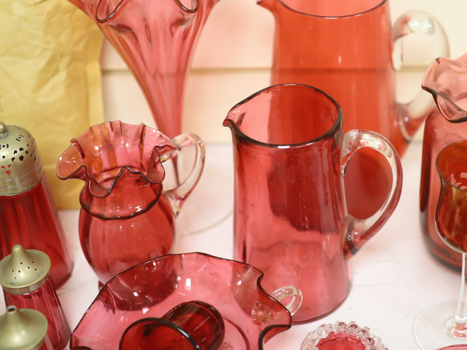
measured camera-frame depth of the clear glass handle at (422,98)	82 cm
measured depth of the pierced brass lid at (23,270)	66 cm
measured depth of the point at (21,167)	71 cm
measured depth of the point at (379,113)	79 cm
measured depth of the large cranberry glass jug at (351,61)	76 cm
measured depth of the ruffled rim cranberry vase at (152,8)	74 cm
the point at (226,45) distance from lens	89 cm
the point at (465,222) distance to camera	66 cm
